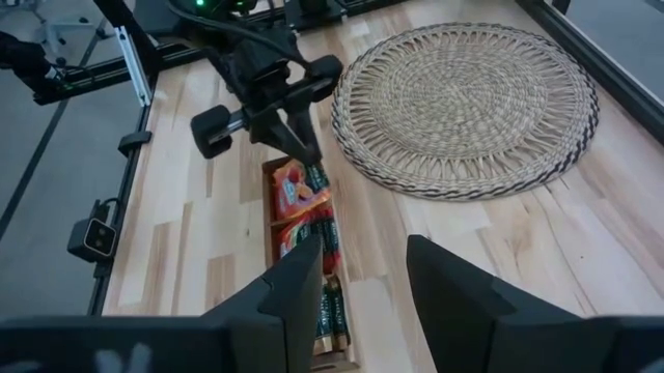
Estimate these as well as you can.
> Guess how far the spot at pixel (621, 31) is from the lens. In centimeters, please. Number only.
190.0
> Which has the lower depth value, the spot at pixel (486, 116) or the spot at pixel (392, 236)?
spot at pixel (392, 236)
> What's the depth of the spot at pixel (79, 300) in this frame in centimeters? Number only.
141.6
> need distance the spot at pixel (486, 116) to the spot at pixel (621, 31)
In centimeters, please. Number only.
216.9
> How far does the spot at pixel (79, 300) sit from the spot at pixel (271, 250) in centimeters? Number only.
150.4
